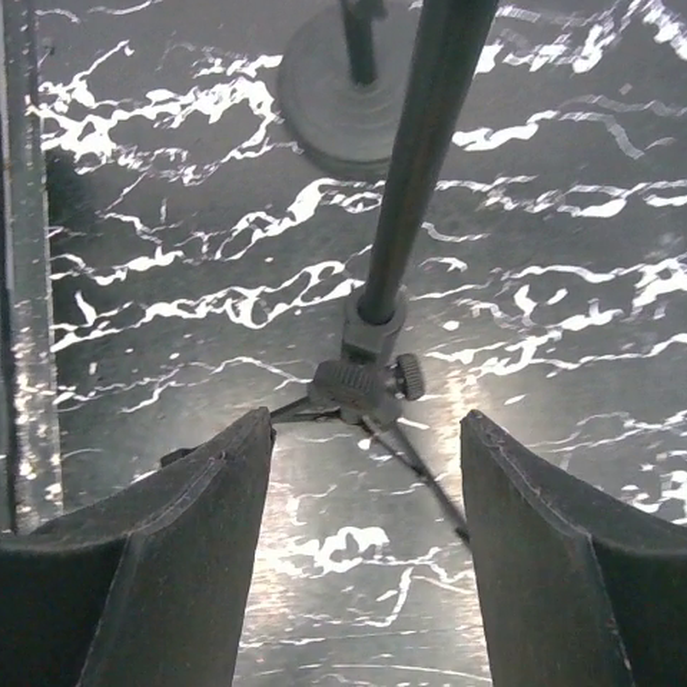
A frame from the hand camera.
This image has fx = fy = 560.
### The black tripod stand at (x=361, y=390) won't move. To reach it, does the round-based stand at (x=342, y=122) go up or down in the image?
down

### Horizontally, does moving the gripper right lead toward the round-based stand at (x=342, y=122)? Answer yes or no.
no

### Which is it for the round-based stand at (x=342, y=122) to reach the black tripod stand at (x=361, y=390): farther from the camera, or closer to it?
closer

